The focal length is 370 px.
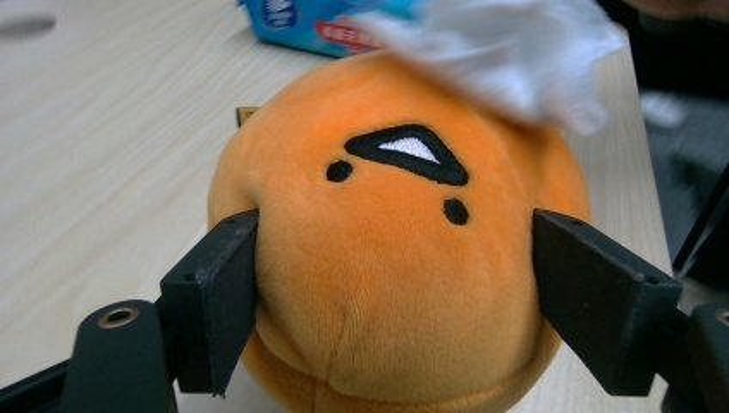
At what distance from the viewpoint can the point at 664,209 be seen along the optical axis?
1086 millimetres

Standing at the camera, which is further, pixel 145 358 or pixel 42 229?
pixel 42 229

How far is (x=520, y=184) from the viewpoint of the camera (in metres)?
0.086

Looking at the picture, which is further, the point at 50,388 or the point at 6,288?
the point at 6,288

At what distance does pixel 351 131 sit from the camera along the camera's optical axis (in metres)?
0.083

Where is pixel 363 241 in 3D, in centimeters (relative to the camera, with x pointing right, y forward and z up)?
(0.0, 7.1, -0.7)

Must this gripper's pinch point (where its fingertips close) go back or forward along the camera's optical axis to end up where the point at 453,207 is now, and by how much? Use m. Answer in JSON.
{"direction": "back", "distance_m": 0.036}

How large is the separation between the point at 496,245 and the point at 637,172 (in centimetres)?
21.4

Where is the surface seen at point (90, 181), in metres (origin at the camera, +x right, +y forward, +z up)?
(-0.156, 0.211, 0.014)

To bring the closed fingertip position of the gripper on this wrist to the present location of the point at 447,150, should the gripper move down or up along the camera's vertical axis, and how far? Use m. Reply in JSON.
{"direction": "up", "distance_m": 0.020}

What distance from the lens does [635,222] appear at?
0.672 feet

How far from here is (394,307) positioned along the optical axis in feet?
0.223

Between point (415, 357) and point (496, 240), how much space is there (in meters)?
0.029

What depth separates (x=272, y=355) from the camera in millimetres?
80

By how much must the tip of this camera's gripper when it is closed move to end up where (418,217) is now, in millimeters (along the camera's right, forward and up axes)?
(1, -40, 5)

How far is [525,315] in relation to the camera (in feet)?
0.255

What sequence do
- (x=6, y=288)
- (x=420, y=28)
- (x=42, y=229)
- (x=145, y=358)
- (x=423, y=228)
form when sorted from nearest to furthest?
1. (x=145, y=358)
2. (x=423, y=228)
3. (x=420, y=28)
4. (x=6, y=288)
5. (x=42, y=229)

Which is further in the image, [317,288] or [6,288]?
[6,288]

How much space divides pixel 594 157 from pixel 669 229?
106.9 centimetres

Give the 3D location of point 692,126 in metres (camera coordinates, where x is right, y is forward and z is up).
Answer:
(1.185, 1.340, 0.291)

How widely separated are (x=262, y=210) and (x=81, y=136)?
0.228 meters

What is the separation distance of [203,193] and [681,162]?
4.998 ft

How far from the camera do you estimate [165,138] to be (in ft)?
0.780

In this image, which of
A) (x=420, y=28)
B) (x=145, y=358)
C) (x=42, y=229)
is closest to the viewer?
(x=145, y=358)

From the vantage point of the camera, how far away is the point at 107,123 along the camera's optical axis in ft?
0.808

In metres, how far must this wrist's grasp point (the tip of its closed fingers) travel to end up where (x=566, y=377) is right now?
0.100
